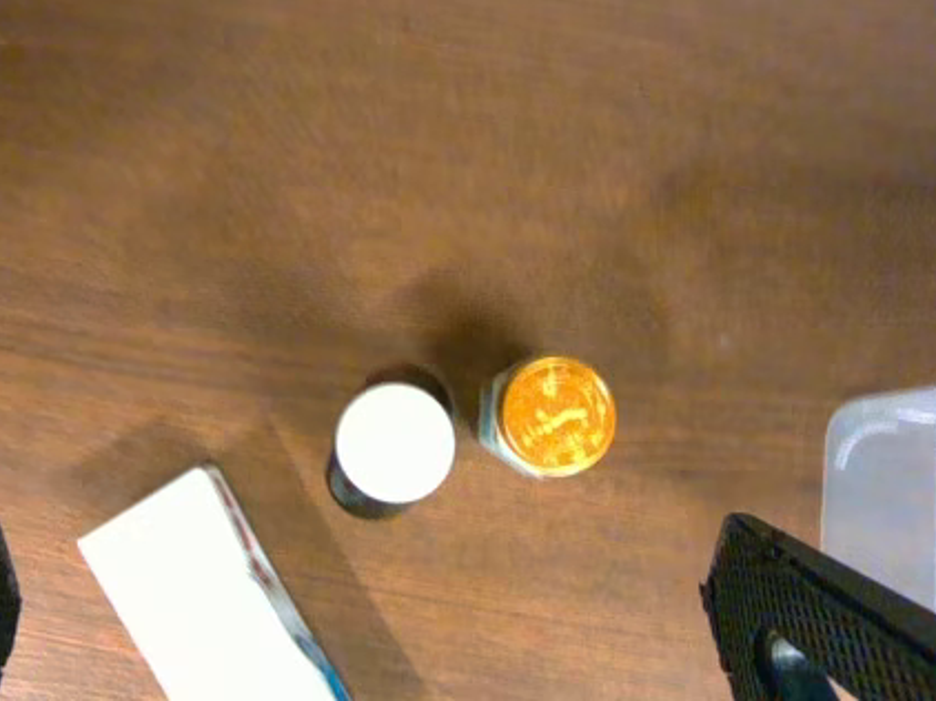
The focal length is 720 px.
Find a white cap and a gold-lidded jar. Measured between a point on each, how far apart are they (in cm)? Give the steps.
White cap: at (393, 427), depth ≈ 18.5 cm
Gold-lidded jar: at (551, 411), depth ≈ 24.3 cm
Gap across the image ≈ 5.5 cm
Depth gap = 24.3 − 18.5 = 5.8 cm
Distance = √(gap across the image² + depth gap²) = √(5.5² + 5.8²) = 8.0 cm
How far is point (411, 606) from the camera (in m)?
0.28
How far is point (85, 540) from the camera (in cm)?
25.6
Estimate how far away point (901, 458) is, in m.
0.27
